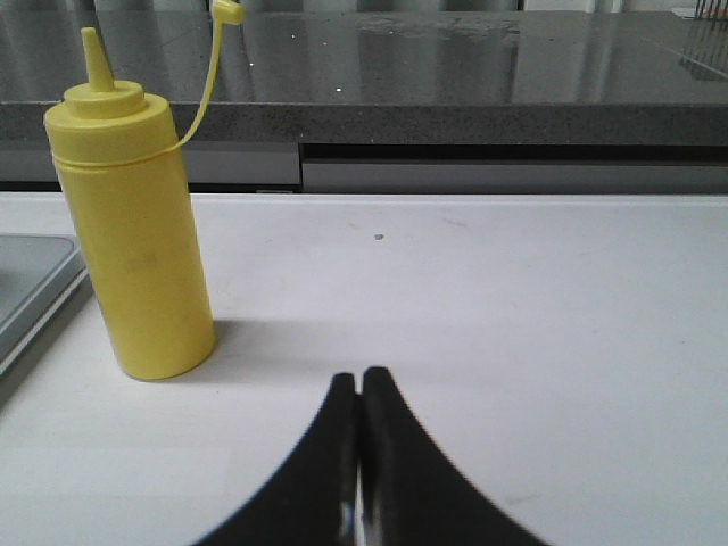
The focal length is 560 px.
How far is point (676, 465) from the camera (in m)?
0.29
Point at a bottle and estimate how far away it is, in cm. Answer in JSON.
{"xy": [112, 135], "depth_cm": 26.9}
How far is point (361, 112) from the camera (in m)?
0.53
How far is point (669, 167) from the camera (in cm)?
56.8
